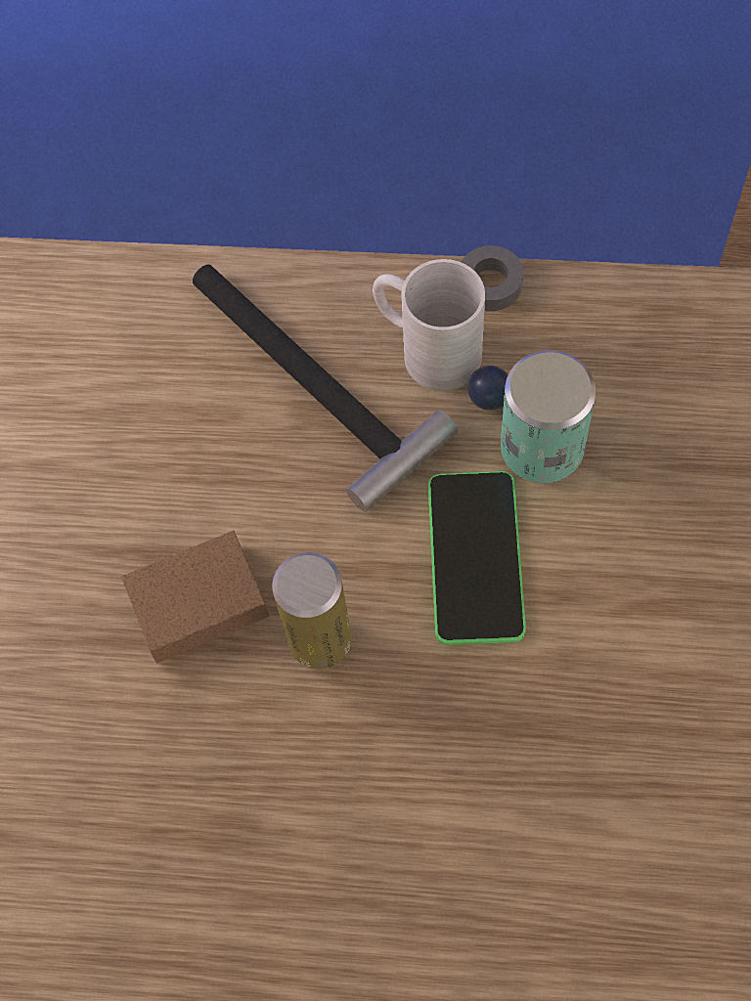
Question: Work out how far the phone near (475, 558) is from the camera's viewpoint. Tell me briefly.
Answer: Roughly 4.0 ft from the viewpoint.

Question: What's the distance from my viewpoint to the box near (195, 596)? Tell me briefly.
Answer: That's 3.9 ft.

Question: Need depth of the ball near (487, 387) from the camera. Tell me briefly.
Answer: It's 4.1 ft away.

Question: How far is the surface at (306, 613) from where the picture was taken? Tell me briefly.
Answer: Its depth is about 3.5 ft.

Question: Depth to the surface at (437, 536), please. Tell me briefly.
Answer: Roughly 4.0 ft.

